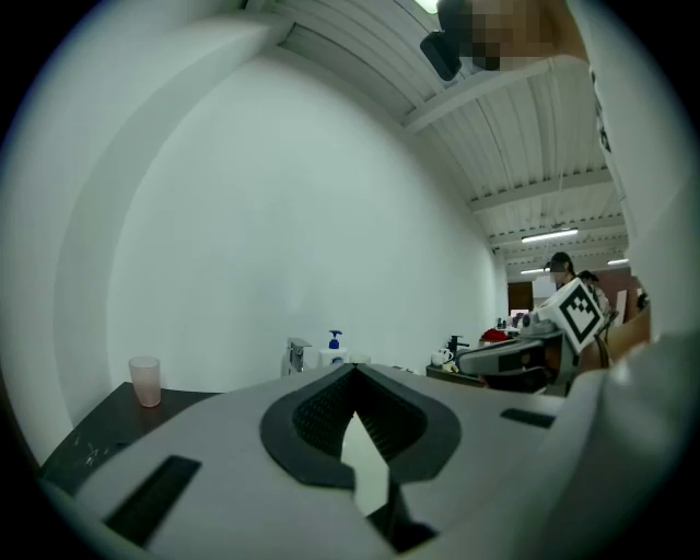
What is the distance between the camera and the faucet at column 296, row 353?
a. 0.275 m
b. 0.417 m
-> b.
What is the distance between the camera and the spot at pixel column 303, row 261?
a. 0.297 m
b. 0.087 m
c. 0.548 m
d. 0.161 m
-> c.
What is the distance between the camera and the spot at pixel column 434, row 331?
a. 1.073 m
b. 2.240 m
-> a.
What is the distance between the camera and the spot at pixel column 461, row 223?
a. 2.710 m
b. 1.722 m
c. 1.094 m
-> b.
